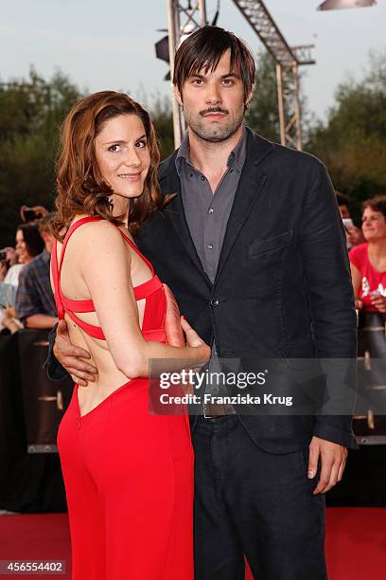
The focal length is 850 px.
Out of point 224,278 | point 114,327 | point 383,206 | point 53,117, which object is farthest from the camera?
point 53,117

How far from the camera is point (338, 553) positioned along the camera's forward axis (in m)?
4.66

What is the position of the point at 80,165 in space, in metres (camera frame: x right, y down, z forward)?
(-0.30, -0.34, 2.30)

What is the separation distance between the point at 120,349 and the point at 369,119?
111 ft

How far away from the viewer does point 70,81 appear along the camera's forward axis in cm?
3859

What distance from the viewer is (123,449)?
7.02 feet

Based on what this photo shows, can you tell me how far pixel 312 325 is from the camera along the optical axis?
8.27 ft

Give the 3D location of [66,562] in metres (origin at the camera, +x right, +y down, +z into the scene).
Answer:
(-0.70, 1.50, 4.69)

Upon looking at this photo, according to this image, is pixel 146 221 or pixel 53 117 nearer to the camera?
pixel 146 221

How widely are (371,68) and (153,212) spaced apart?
36.2m

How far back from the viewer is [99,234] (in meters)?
2.14

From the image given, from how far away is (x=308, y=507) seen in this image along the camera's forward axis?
246cm

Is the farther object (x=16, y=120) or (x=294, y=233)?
(x=16, y=120)

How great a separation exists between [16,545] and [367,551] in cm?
203

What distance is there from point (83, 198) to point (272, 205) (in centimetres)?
57

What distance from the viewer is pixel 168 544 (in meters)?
2.14

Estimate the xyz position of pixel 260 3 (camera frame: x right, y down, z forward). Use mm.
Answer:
(976, -4131, 12273)

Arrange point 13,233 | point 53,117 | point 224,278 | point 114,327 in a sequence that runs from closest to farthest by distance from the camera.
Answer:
point 114,327 → point 224,278 → point 13,233 → point 53,117

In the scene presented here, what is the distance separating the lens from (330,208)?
96.9 inches

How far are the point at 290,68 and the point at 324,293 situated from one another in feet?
49.5

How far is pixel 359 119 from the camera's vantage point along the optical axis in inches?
1359

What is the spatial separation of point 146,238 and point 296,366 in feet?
1.97

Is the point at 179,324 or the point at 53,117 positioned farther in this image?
the point at 53,117
